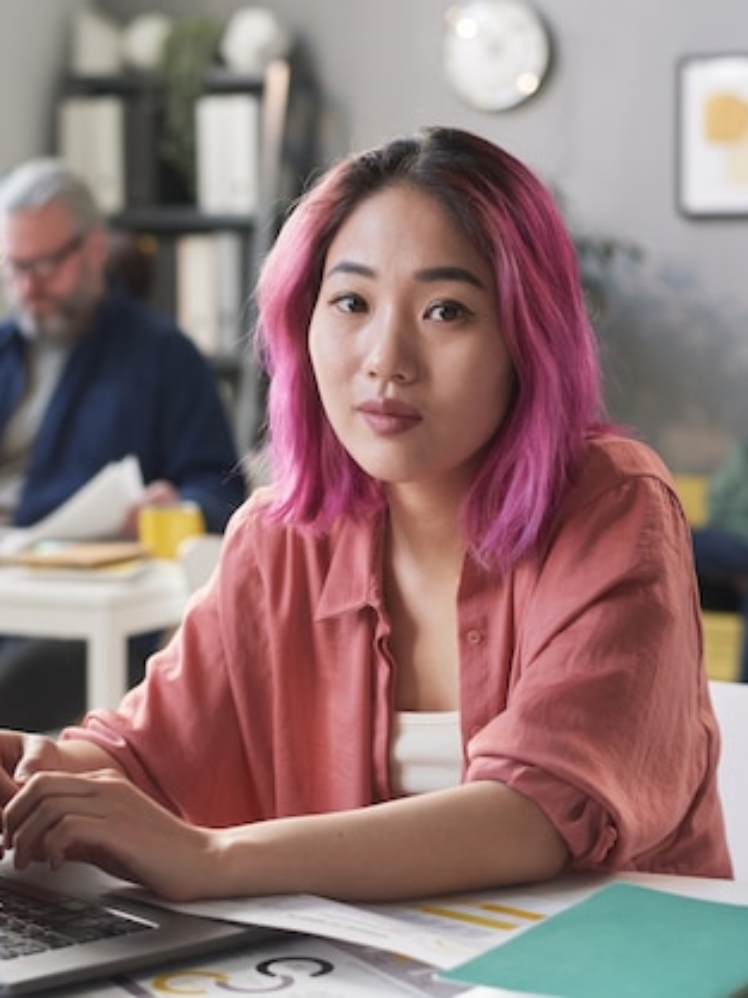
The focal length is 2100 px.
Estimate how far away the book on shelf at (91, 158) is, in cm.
602.3
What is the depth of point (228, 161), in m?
5.87
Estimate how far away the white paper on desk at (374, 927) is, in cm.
120.5
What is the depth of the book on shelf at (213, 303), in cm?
591.8
